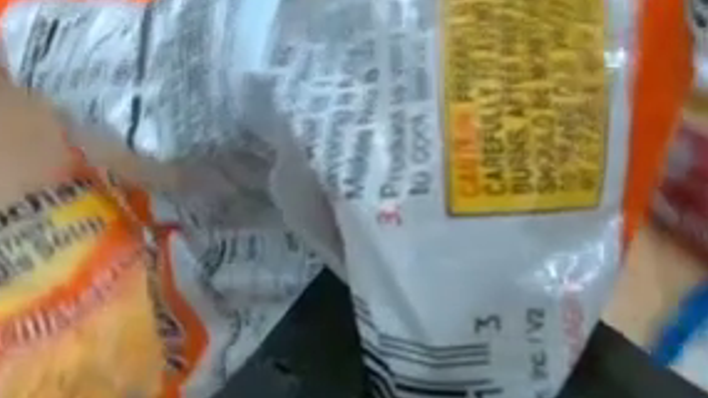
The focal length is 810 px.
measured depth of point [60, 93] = 102mm.
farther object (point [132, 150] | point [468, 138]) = Point [132, 150].
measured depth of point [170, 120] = 96mm.
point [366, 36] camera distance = 76mm.
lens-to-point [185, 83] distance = 94mm.
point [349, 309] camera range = 85mm.
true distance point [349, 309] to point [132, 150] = 35mm.
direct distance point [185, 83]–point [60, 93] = 20mm.
